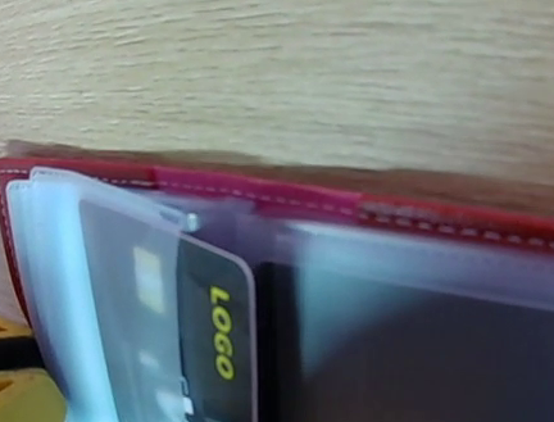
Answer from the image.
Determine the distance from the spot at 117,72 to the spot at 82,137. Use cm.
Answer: Best guess: 1.9 cm.
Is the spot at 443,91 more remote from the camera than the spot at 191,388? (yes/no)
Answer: no
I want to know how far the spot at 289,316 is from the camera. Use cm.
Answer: I'd say 8.6 cm.
